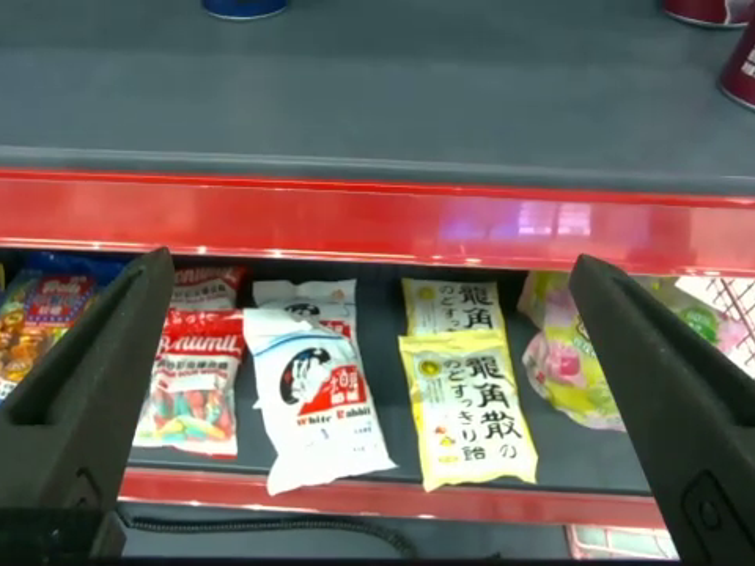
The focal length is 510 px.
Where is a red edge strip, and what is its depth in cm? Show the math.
Location: (307, 205)
Opposite edges: (336, 260), (339, 183)
Apparent size = sqrt((339 - 336)**2 + (260 - 183)**2) = 77 px
Real size ~ 3.8 cm
Distance = focal length * real size / apparent size = 510 * 3.8 / 77 = 25.2 cm
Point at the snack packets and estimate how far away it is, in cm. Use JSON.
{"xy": [307, 393], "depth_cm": 53.3}
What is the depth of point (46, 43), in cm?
33.2
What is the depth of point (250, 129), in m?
0.261
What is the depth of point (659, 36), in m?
0.341
